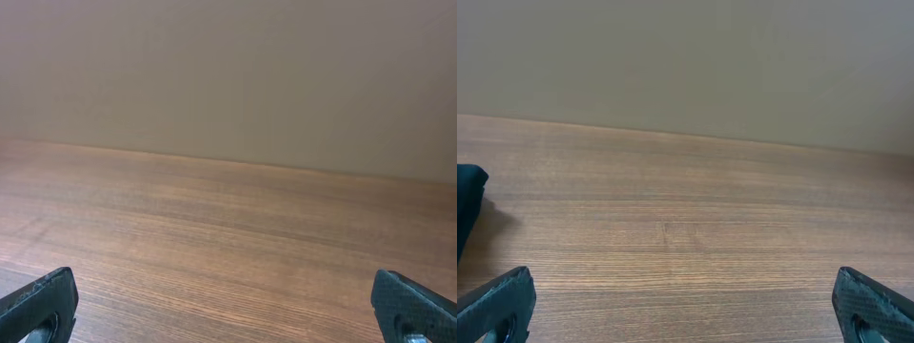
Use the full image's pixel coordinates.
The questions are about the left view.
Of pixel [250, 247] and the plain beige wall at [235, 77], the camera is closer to pixel [250, 247].
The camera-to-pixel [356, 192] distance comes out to 51.9 centimeters.
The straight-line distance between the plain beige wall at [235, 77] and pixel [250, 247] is 31.9 centimeters.
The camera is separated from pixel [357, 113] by 53.6 centimeters.
